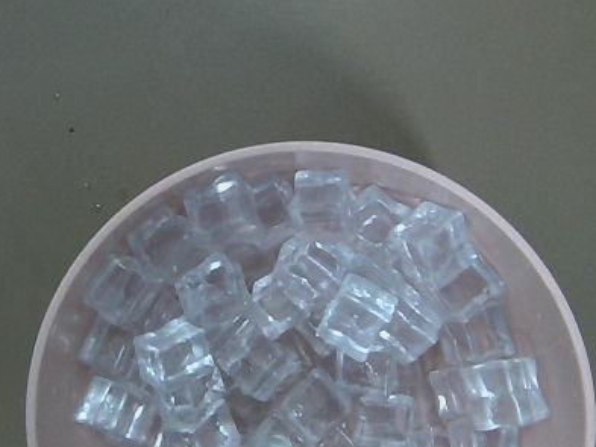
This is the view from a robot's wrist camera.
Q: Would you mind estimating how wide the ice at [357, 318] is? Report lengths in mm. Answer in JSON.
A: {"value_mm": 22}
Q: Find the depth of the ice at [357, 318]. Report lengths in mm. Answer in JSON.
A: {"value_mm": 277}
